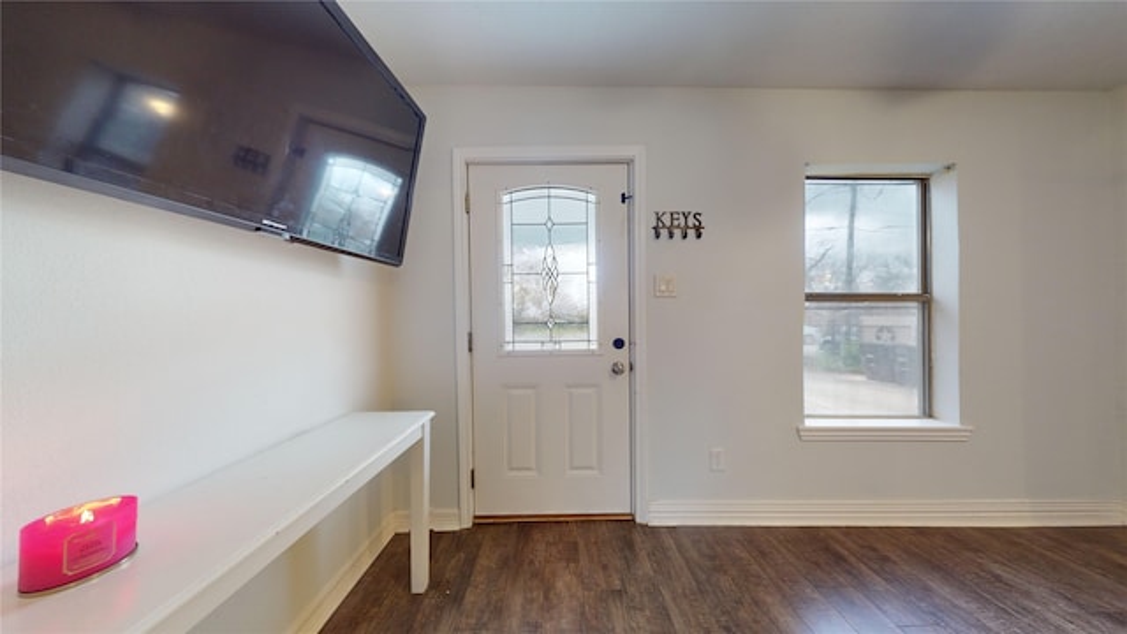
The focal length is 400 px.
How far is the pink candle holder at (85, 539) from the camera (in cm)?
60.1
